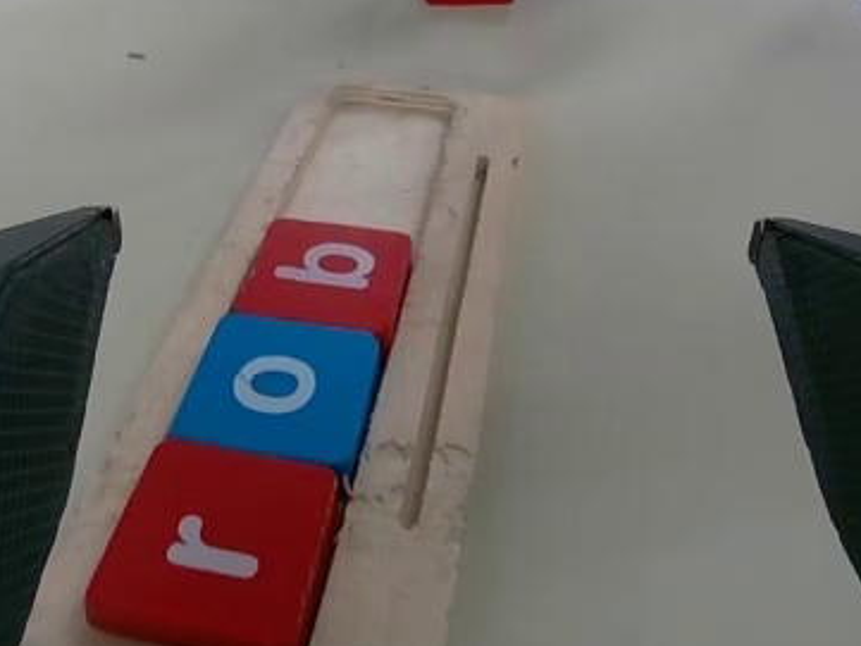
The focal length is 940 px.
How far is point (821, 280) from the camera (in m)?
0.089
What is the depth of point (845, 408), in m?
0.085
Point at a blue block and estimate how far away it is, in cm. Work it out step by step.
Position in the image: (280, 387)
Edge pixels: (199, 368), (371, 407)
Size in pixels = √((371 - 199)² + (407 - 368)²) = 176 px
Actual size ≈ 3.0 cm
Depth = focal length × actual size / size in pixels = 940 × 3.0 / 176 = 16.0 cm
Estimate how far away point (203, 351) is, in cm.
16.6
